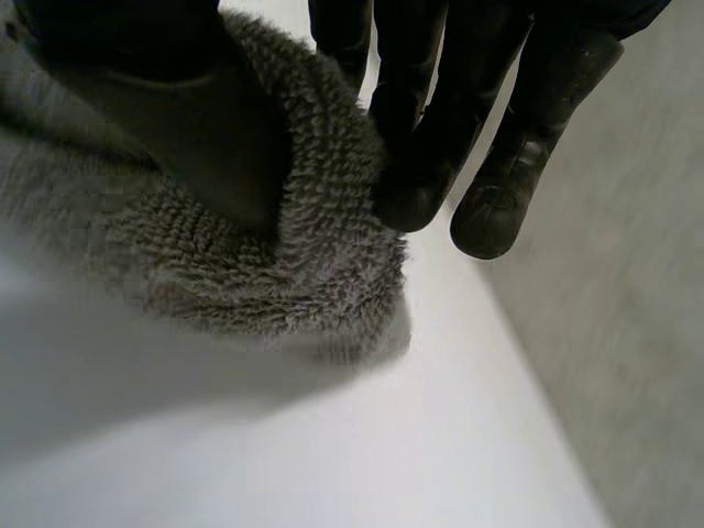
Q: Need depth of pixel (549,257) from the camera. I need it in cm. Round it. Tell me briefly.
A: The depth of pixel (549,257) is 60 cm.
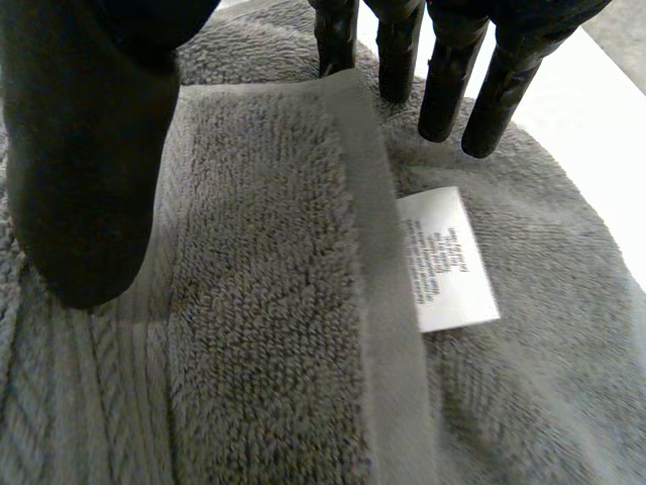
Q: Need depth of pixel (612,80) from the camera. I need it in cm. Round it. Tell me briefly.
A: The depth of pixel (612,80) is 51 cm.
